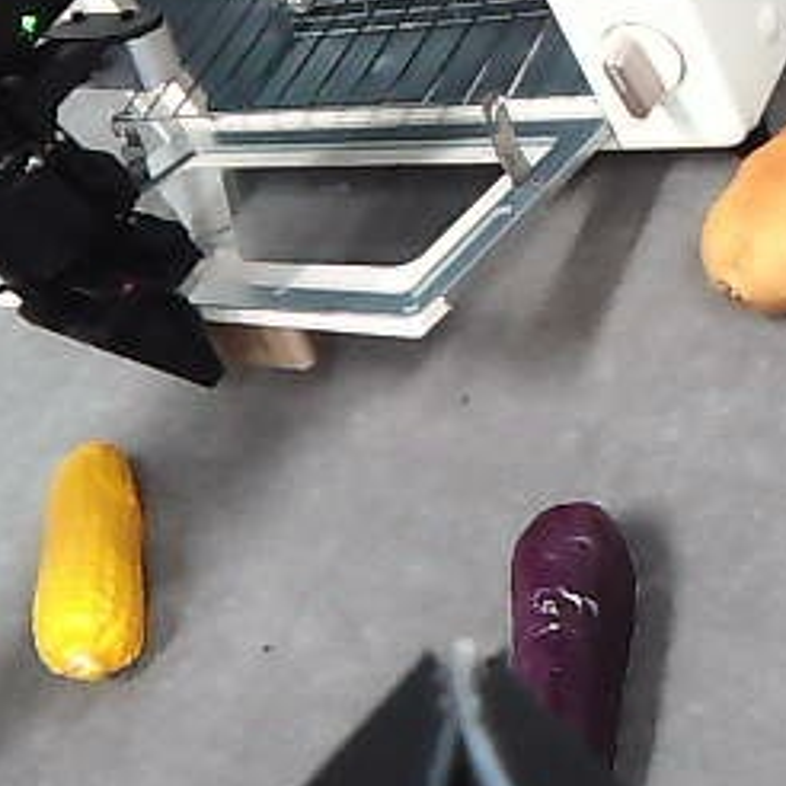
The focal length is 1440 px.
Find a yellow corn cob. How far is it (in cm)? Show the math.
Position in the image: (87, 602)
Edge pixels: (39, 560), (142, 560)
Size in pixels = 142 - 39 = 103 px
Physical size ≈ 4.4 cm
Depth = focal length · physical size / size in pixels = 1440 · 4.4 / 103 = 61.5 cm
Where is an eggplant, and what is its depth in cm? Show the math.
Position in the image: (570, 557)
Edge pixels: (512, 634), (631, 634)
Size in pixels = 631 - 512 = 119 px
Physical size ≈ 4.2 cm
Depth = focal length · physical size / size in pixels = 1440 · 4.2 / 119 = 50.8 cm
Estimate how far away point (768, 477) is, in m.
0.54
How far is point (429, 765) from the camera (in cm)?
10.5
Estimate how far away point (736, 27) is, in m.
0.59
